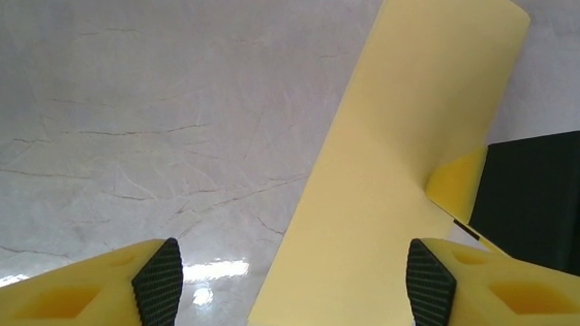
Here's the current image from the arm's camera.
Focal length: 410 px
To grasp the yellow sheet at (427, 84), the jaws have to slide right.
